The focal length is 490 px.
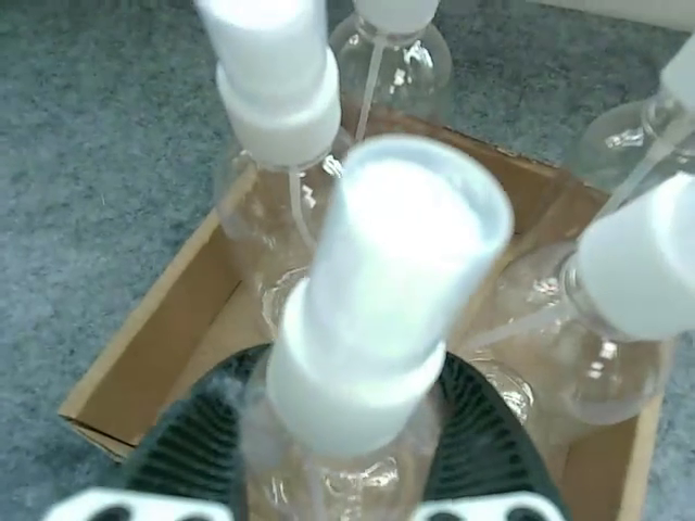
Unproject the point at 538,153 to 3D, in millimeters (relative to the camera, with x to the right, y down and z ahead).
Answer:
(88, -53, 242)

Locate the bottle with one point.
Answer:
(380, 262)

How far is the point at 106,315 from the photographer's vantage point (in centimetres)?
19.4

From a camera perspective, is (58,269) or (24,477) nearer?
(24,477)

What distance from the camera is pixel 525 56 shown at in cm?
27.6

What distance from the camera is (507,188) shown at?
0.199 meters

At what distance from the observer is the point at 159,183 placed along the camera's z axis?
0.742ft

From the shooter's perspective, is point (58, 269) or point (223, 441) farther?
point (58, 269)

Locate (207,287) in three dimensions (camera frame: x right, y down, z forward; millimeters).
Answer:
(-55, 9, 177)

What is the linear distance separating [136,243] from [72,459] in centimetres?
8.7

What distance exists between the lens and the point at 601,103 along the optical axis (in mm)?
261

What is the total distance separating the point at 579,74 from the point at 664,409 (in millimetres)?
181

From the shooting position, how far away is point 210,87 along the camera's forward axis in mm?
257

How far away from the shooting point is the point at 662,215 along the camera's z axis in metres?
0.071

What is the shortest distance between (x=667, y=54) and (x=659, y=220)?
275 millimetres

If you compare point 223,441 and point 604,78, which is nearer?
point 223,441

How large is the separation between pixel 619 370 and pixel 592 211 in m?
0.059

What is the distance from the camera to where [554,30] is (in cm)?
28.8
